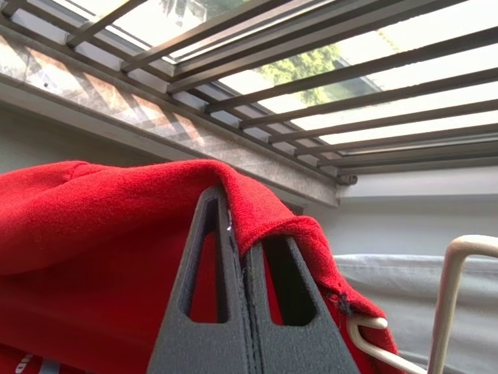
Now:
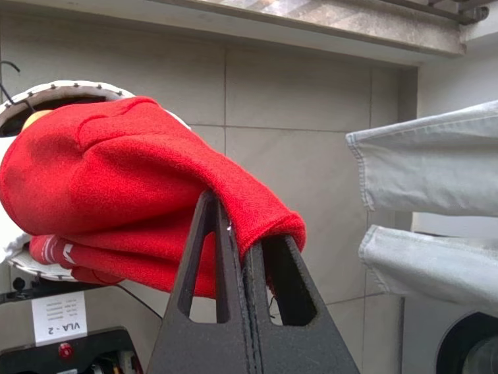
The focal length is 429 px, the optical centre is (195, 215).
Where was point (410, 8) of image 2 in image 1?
[302, 165]
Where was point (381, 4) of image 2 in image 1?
[282, 159]
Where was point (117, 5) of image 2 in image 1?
[66, 115]
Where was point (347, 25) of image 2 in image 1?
[255, 169]
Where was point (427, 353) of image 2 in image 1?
out of view
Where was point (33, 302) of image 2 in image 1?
out of view
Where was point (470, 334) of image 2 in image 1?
out of view
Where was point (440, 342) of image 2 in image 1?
out of view
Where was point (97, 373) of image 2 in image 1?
out of view
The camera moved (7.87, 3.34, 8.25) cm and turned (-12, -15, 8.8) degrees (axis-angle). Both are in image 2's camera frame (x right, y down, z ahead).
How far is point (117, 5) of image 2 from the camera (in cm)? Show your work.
Match in image 1: (66, 115)
Lens distortion: small
With the camera's turn undone = (66, 115) rotated by (12, 15, -8.8) degrees = (156, 35)
Disparity in x = 156 − 117 = 39 px
Pixels from centre = 156 − 195 = -39 px
Depth = (focal length × move right − pixels from centre × move ahead) ÷ disparity = (429 × 7.87 − (-39) × 8.25) ÷ 39 = (3376.23 − (-321.75)) ÷ 39 = 3697.98 ÷ 39 = 94.8 cm
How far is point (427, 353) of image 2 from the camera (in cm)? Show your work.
Match in image 1: out of view, so can't triangulate
Depth by eye ≈ 160.0 cm
